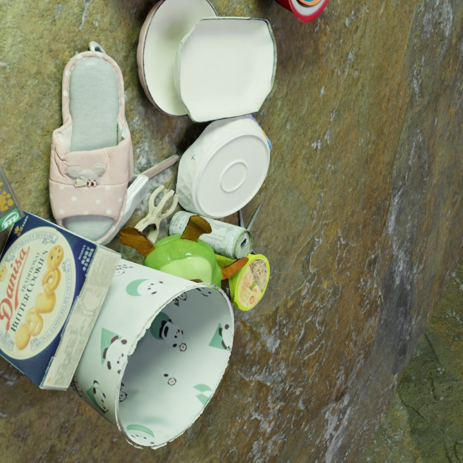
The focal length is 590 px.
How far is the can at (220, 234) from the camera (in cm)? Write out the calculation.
Opposite edges: (169, 223), (250, 247)
Real size across the view ≈ 14.9 cm
Apparent size = √((250 − 169)² + (247 − 223)²) = 84 px
Depth = focal length × real size ÷ apparent size = 590 × 14.9 ÷ 84 = 104.7 cm
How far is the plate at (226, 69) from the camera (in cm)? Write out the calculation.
Opposite edges: (221, 16), (221, 119)
Real size across the view ≈ 16.9 cm
Apparent size = 119 − 16 = 103 px
Depth = focal length × real size ÷ apparent size = 590 × 16.9 ÷ 103 = 96.8 cm
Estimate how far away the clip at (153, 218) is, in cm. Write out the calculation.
Opposite edges: (174, 191), (147, 236)
Real size across the view ≈ 9.0 cm
Apparent size = √((174 − 147)² + (236 − 191)²) = 52 px
Depth = focal length × real size ÷ apparent size = 590 × 9.0 ÷ 52 = 102.1 cm
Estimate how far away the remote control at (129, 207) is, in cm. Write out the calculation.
Opposite edges: (146, 176), (102, 244)
Real size across the view ≈ 12.7 cm
Apparent size = √((146 − 102)² + (244 − 176)²) = 81 px
Depth = focal length × real size ÷ apparent size = 590 × 12.7 ÷ 81 = 92.5 cm
